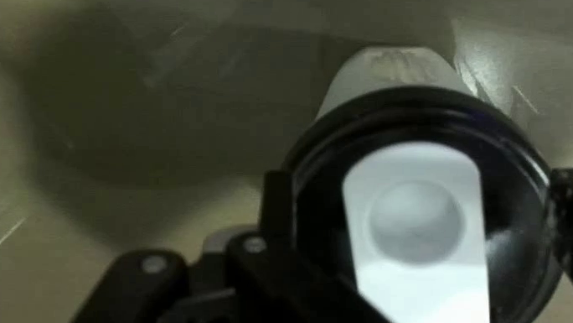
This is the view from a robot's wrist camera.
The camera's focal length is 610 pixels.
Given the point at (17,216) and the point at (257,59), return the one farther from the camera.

The point at (17,216).

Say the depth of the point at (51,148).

Approx. 35.7 cm.

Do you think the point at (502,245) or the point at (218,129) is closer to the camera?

The point at (502,245).

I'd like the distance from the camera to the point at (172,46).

Approx. 32.4 cm.

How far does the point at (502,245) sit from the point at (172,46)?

Approx. 21.1 cm.

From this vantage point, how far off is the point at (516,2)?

Approx. 29.4 cm.

